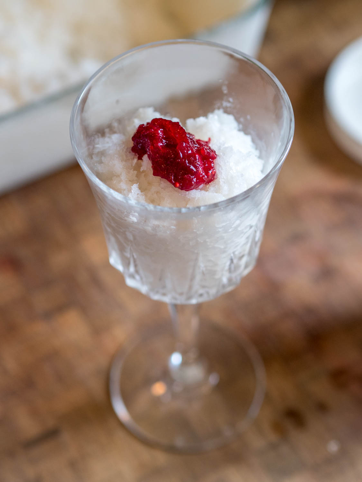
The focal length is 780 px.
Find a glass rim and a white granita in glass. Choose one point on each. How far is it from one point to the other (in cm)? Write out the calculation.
Glass rim: pixel (193, 208), depth ≈ 24.8 cm
White granita in glass: pixel (173, 234), depth ≈ 26.1 cm
Gap across the image ≈ 1.0 cm
Depth gap = 26.1 − 24.8 = 1.3 cm
Straight-line distance = √(gap across the image² + depth gap²) = √(1.0² + 1.3²) = 1.6 cm
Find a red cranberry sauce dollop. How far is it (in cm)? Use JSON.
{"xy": [175, 154], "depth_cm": 25.7}
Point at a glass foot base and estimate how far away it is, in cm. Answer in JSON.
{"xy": [190, 395], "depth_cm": 38.9}
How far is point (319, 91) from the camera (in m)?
0.488
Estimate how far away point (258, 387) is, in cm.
38.3
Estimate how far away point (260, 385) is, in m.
0.383
